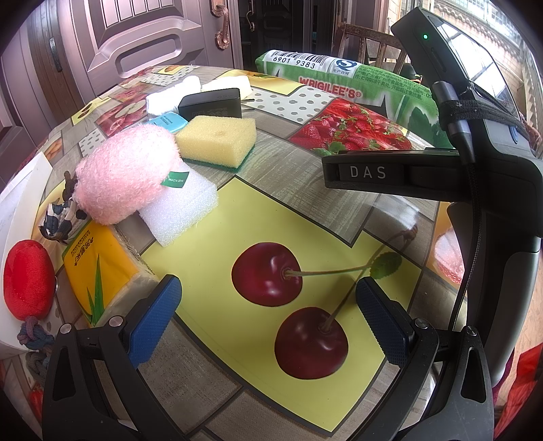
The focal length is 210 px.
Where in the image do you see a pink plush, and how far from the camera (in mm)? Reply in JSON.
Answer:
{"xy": [125, 172], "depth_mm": 90}

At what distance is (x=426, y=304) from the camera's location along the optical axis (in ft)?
0.313

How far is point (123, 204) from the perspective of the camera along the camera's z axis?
9.5 cm

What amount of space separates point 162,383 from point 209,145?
0.527ft

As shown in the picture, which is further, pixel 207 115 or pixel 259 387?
pixel 207 115

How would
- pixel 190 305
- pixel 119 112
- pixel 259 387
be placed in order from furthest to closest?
pixel 119 112 → pixel 190 305 → pixel 259 387

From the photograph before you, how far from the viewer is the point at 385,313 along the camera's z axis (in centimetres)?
7.1

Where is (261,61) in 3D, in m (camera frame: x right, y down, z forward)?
(-0.021, -0.496, 0.499)

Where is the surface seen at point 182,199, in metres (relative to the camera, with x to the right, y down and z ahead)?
(-0.052, -0.015, 0.120)

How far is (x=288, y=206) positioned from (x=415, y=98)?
1.405ft

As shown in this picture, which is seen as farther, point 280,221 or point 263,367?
point 280,221

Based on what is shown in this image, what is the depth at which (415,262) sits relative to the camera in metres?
0.112

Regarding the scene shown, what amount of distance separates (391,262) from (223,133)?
0.150m

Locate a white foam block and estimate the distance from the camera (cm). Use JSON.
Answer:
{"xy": [178, 210], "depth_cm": 11.8}

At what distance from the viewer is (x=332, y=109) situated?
0.215 m

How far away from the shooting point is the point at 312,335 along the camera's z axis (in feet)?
0.305

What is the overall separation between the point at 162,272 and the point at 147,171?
0.060m

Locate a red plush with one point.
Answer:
(26, 279)

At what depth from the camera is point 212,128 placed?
5.98 inches

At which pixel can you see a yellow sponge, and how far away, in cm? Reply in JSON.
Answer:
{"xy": [218, 141], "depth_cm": 14.3}

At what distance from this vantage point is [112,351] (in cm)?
4.5

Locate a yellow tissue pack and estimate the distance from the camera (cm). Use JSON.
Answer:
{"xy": [98, 264], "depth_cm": 8.6}
